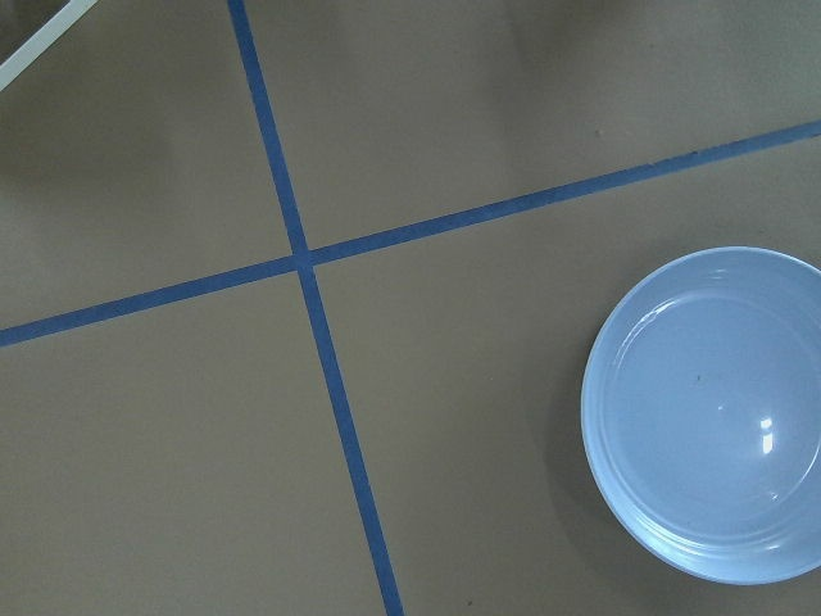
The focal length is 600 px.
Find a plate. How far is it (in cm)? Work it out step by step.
Position in the image: (702, 385)
Edges: (701, 252), (701, 576)
Span in the image = 576 - 252 = 324 px
Physical span ≈ 19.5 cm
Depth = focal length · physical span / span in the image = 600 · 19.5 / 324 = 36.1 cm
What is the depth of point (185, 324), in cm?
36.3
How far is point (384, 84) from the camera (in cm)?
38.2
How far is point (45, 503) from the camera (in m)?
0.35
